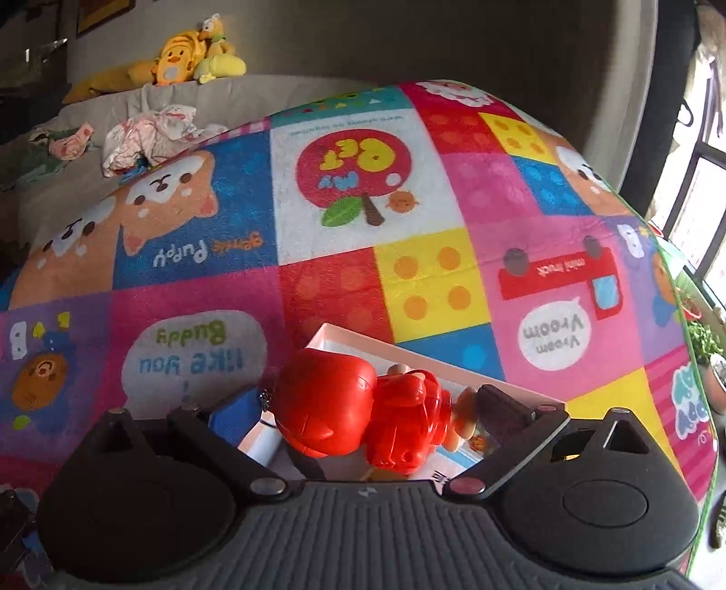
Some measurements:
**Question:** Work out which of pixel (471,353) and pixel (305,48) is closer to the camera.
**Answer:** Pixel (471,353)

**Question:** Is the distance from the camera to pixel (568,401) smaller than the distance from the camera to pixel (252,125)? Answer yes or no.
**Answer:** Yes

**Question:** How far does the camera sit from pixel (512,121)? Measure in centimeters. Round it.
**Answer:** Approximately 41 centimeters

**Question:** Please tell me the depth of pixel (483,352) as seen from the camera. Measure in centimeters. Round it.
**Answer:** Approximately 31 centimeters

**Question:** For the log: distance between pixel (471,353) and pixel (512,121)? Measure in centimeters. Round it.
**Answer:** Approximately 35 centimeters

